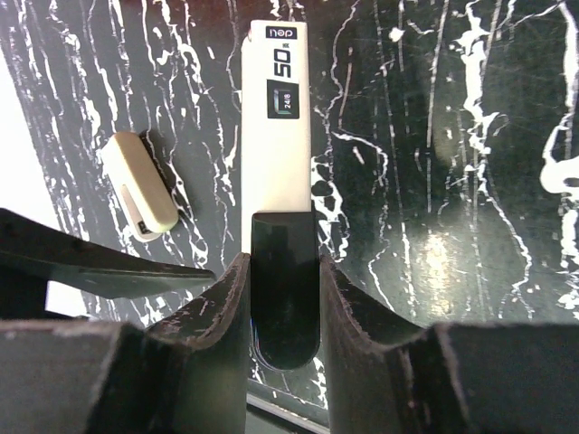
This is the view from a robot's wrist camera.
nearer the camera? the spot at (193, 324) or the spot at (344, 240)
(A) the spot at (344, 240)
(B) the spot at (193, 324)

B

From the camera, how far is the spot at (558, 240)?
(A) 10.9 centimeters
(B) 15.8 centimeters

B

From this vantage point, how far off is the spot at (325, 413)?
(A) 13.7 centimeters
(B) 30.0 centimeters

B

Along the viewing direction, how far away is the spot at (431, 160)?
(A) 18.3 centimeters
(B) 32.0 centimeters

A

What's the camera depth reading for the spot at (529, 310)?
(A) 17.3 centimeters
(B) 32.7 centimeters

A

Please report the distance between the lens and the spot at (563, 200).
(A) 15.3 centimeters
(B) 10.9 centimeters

A

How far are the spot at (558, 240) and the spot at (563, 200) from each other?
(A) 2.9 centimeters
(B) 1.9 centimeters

B

